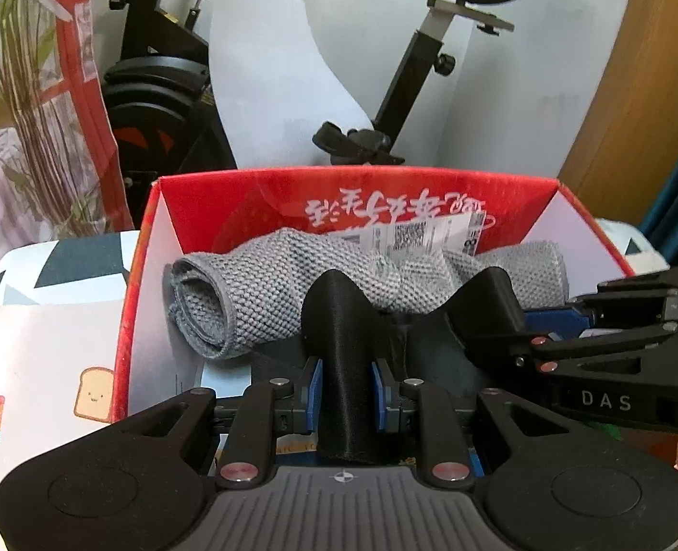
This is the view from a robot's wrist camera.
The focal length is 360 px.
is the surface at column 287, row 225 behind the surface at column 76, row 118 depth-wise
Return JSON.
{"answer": false}
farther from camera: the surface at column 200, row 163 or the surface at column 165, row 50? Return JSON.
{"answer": "surface at column 200, row 163"}
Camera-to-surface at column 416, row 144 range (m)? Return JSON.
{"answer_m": 1.138}
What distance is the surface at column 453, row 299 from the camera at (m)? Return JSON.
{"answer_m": 0.205}
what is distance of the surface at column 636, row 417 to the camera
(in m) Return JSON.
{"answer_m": 0.077}
